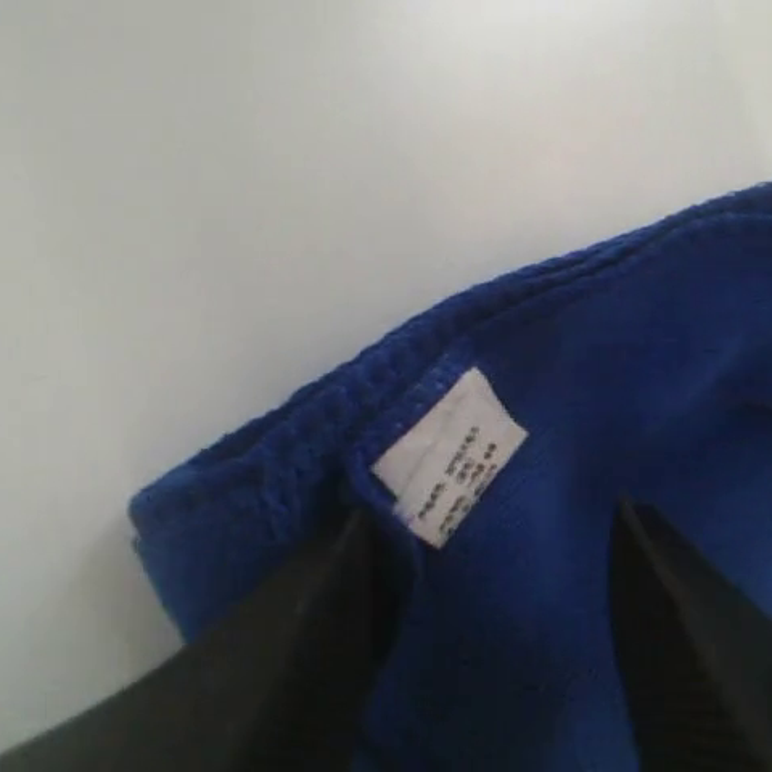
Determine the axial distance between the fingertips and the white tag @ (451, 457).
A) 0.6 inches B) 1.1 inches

A)

